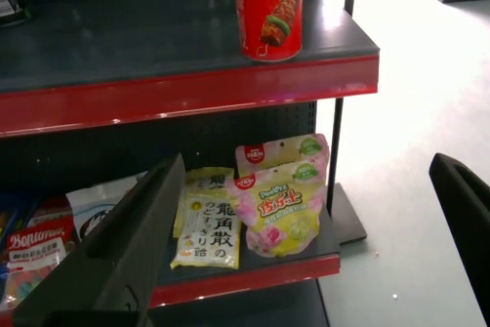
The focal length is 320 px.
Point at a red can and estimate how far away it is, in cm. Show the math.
Location: (269, 18)
Edges: (240, 30), (301, 30)
Apparent size = 301 - 240 = 61 px
True size: about 5.9 cm
Depth = focal length * true size / apparent size = 320 * 5.9 / 61 = 31.0 cm
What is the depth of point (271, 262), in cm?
63.4
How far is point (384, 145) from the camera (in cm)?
169.5
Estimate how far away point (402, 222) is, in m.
1.375
